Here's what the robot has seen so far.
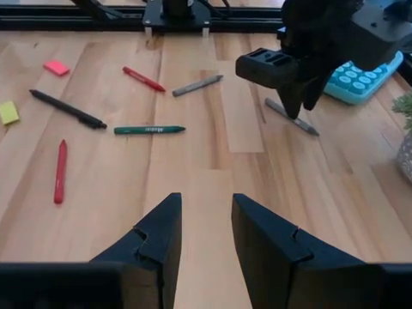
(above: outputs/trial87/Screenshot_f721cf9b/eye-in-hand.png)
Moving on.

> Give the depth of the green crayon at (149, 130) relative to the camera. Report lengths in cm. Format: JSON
{"answer_cm": 34}
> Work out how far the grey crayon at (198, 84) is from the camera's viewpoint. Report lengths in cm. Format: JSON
{"answer_cm": 42}
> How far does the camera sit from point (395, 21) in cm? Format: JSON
{"answer_cm": 26}
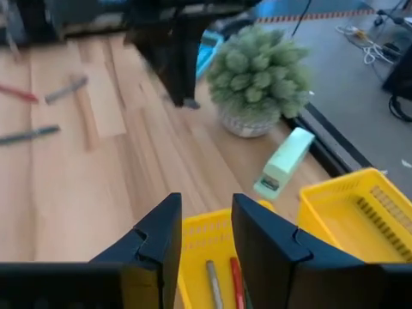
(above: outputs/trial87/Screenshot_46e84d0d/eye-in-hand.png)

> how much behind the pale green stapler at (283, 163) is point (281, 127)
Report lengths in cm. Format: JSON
{"answer_cm": 12}
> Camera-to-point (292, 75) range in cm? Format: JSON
{"answer_cm": 36}
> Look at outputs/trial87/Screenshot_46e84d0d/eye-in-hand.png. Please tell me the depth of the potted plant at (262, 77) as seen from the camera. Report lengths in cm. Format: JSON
{"answer_cm": 34}
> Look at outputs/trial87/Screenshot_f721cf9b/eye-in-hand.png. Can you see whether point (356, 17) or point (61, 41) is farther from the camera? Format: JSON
{"answer": "point (61, 41)"}
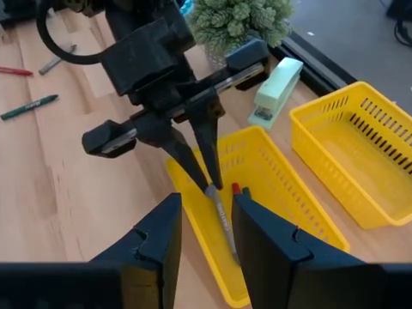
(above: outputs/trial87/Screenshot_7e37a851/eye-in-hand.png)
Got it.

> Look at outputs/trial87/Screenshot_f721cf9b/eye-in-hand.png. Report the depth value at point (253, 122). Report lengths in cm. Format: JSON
{"answer_cm": 37}
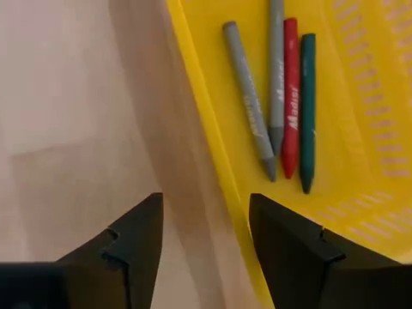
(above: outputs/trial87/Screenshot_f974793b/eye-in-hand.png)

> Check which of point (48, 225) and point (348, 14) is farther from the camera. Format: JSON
{"answer": "point (348, 14)"}
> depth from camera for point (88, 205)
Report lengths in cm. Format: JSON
{"answer_cm": 14}
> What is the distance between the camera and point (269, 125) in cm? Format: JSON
{"answer_cm": 15}
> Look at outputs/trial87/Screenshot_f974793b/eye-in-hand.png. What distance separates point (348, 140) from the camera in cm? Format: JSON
{"answer_cm": 17}
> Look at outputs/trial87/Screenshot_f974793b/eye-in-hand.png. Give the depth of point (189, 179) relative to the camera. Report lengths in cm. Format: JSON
{"answer_cm": 15}
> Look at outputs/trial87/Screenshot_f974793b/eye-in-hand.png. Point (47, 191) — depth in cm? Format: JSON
{"answer_cm": 13}
